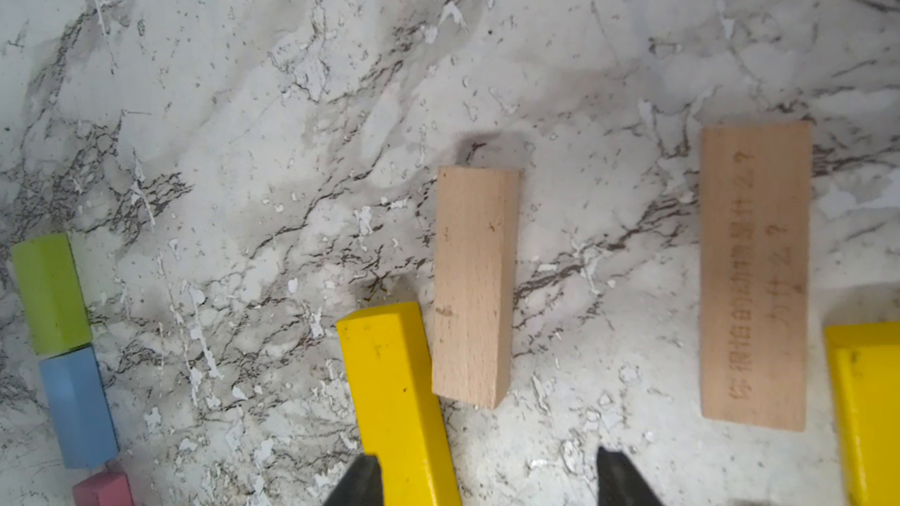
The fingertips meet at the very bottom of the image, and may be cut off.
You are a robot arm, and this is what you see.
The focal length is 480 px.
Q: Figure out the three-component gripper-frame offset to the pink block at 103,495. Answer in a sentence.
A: In gripper coordinates, the offset from the fingertips to the pink block at 103,495 is 8.0 in left, 6.0 in down and 4.0 in forward.
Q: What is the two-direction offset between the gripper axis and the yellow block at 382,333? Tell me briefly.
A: It's 1.4 in left and 1.0 in down.
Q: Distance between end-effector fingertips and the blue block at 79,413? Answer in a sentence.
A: The blue block at 79,413 lies roughly 11.0 in from the fingertips.
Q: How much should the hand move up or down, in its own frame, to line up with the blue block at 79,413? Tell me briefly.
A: Go 4.7 in down.
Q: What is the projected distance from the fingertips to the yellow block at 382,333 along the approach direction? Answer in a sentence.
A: The approach-axis offset between the TCP and the yellow block at 382,333 is 2.9 in.
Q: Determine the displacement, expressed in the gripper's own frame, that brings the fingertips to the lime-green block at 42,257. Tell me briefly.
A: It's 9.4 in left, 1.8 in down and 6.1 in forward.
